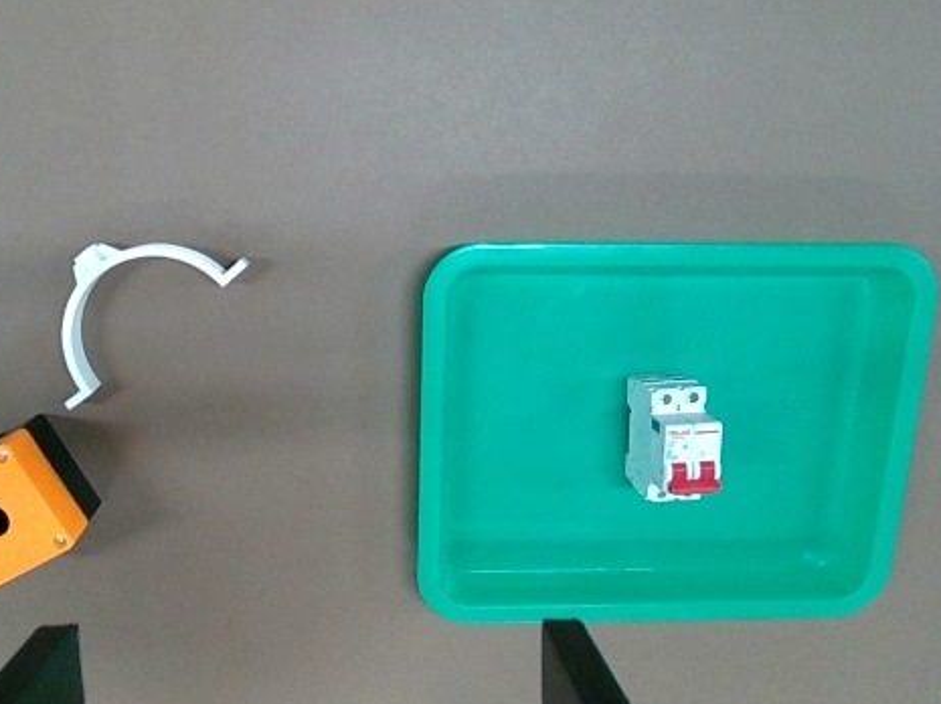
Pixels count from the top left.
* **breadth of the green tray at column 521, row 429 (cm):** 32.9
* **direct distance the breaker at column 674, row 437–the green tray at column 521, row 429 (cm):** 10.4
